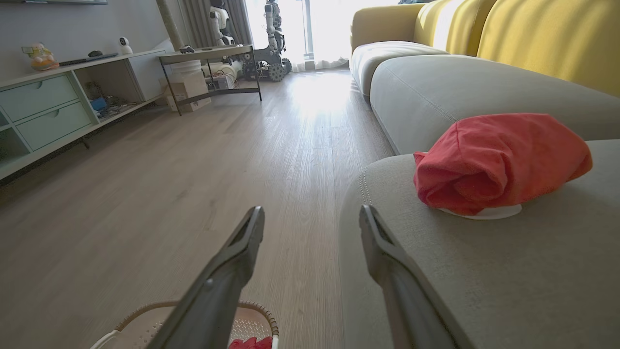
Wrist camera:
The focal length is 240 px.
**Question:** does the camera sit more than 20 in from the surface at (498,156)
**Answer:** no

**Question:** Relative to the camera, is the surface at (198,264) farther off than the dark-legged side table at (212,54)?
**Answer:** no

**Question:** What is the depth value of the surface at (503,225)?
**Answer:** I'd estimate 25 cm.

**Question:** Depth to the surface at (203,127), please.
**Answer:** 180 cm from the camera.

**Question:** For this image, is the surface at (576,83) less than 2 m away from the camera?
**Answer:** yes

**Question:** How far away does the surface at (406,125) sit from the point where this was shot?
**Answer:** 85 cm from the camera.

